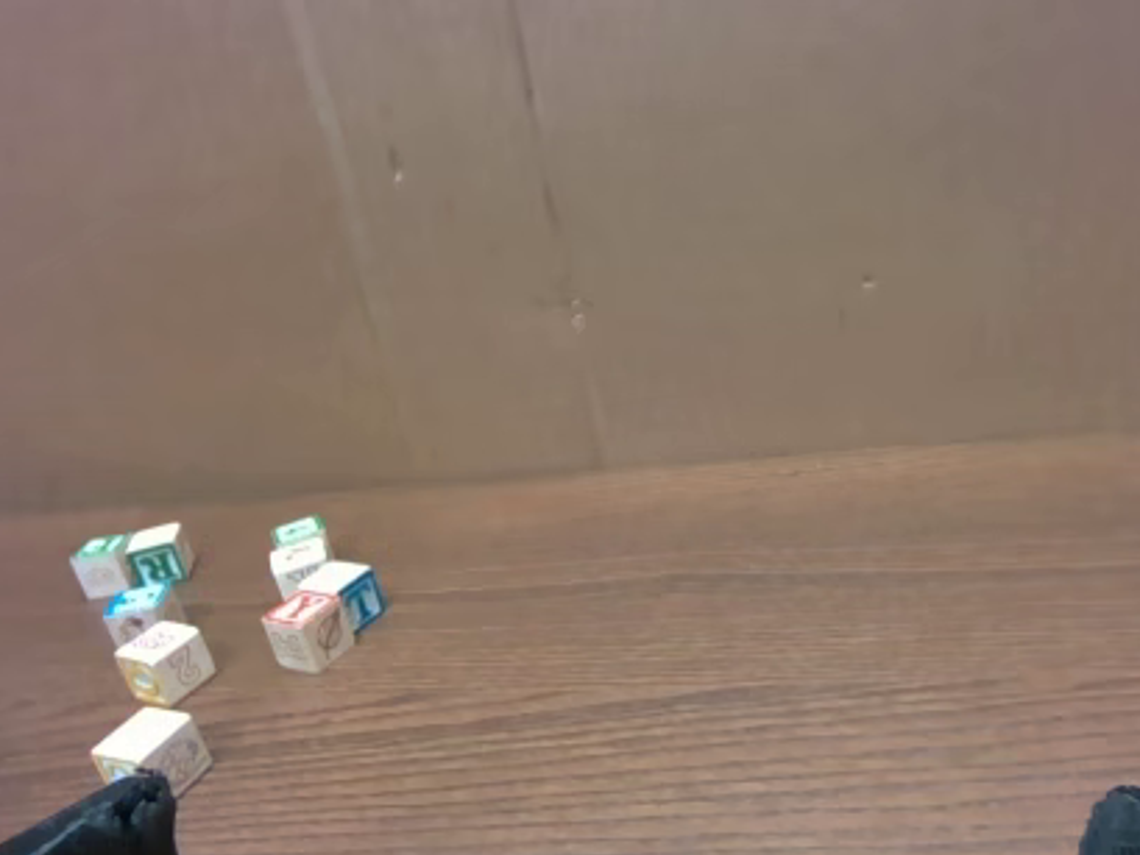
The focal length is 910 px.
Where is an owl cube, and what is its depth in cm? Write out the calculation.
Pixel: (163, 658)
Endpoints: (128, 684), (203, 642)
Size in the image = √((203 − 128)² + (684 − 642)²) = 86 px
Real size ≈ 4.2 cm
Depth = focal length × real size ÷ size in the image = 910 × 4.2 ÷ 86 = 44.4 cm
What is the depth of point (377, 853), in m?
0.35
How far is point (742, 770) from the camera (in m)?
0.36
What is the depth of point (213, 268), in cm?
64.6
